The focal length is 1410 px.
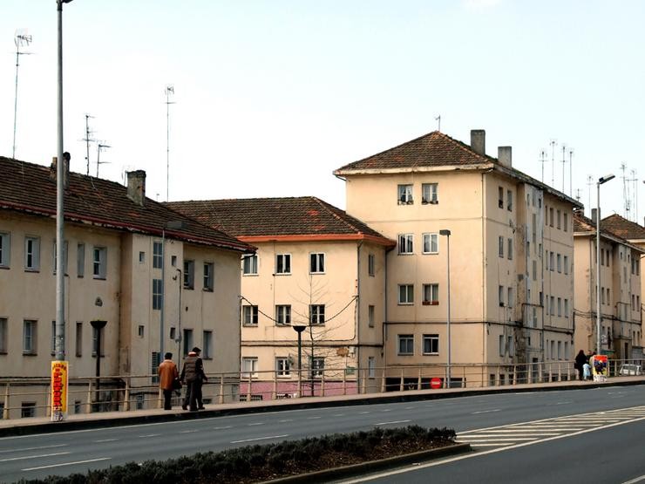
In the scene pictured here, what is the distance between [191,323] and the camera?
2445 inches

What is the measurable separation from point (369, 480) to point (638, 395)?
32584 millimetres

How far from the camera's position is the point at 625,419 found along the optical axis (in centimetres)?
3250

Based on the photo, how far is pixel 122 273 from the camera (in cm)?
5728

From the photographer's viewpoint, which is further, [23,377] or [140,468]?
[23,377]

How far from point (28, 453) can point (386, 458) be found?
7.13m

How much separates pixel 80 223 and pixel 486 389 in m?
17.3

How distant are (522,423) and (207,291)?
113ft

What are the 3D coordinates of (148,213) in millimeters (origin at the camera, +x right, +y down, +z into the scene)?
(-7622, -1261, 61688)

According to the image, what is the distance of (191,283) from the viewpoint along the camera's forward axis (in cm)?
6256

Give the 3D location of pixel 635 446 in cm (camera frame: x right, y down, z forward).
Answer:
(542, 353, 2433)

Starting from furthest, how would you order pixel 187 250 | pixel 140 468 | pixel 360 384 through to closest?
pixel 360 384 > pixel 187 250 > pixel 140 468

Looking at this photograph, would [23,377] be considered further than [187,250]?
No

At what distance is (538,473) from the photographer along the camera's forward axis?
19.1 metres

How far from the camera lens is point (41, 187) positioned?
54.2 meters

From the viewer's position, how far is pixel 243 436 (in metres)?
27.7

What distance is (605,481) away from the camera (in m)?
18.1

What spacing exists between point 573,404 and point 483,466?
72.9 feet

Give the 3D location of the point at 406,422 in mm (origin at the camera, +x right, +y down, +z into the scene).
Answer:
(1922, 4122, 32156)

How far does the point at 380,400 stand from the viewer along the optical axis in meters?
47.4

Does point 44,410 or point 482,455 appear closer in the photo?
point 482,455

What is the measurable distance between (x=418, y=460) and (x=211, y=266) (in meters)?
44.6

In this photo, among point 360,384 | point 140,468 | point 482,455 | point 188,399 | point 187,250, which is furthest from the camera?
point 360,384
